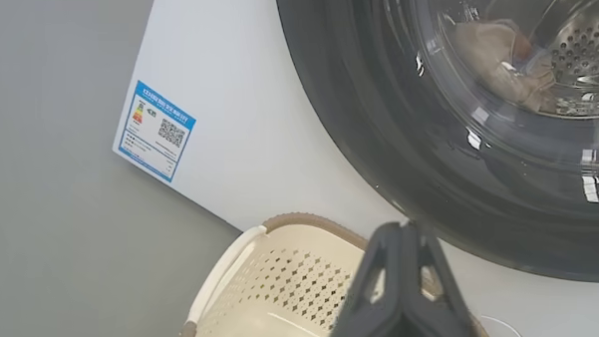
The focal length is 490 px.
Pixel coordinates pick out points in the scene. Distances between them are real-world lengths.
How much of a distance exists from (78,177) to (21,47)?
0.205 meters

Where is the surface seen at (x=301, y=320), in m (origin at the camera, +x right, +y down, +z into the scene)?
(0.004, 0.170, 0.561)

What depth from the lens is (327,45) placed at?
1.223 feet

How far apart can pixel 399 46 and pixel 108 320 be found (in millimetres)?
364

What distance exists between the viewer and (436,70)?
14.96 inches

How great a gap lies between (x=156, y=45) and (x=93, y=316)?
255 mm

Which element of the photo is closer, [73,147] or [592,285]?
[592,285]

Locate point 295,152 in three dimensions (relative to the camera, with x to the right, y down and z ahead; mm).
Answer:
(-3, -16, 488)

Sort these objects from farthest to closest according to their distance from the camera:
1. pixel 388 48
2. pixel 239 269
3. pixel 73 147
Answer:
pixel 73 147 → pixel 239 269 → pixel 388 48

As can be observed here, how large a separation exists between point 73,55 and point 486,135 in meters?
0.546

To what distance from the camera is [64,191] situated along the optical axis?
56.3 centimetres

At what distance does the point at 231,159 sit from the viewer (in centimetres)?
52.9

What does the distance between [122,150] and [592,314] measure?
0.542m

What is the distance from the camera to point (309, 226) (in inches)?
19.26

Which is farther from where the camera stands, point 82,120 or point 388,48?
point 82,120

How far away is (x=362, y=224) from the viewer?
507mm

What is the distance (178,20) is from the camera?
45.7 cm

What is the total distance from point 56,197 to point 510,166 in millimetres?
453

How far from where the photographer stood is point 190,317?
14.90 inches

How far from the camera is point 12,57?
0.646 meters

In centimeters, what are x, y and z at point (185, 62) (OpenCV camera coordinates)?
(-10.3, -9.9, 47.9)

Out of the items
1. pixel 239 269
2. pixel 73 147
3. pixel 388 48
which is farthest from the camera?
pixel 73 147
